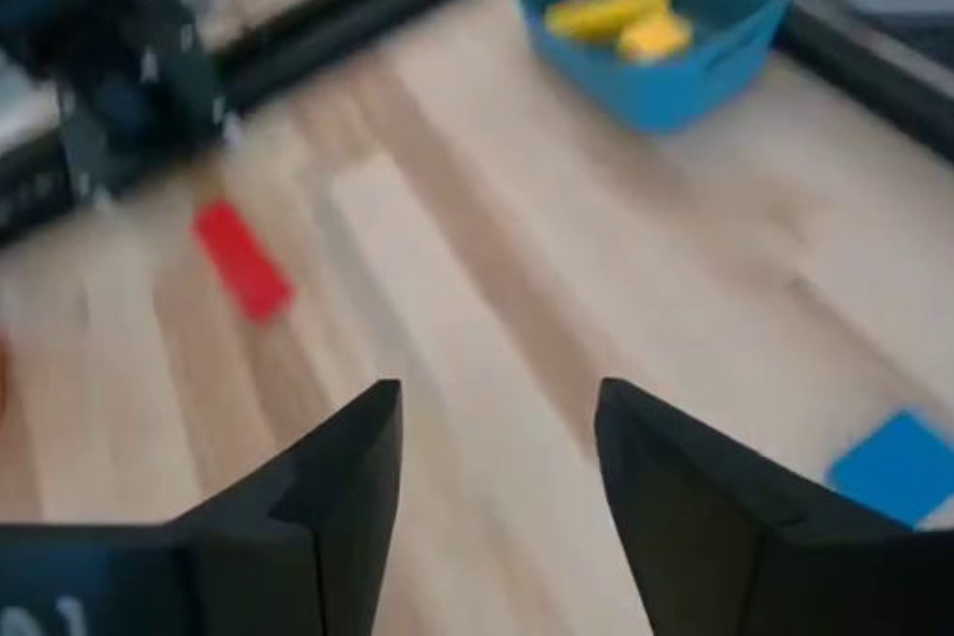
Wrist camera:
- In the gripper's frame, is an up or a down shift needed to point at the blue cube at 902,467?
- Down
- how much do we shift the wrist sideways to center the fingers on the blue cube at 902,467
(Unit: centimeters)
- Right: 15.8 cm
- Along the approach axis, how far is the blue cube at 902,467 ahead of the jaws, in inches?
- Roughly 3.5 in
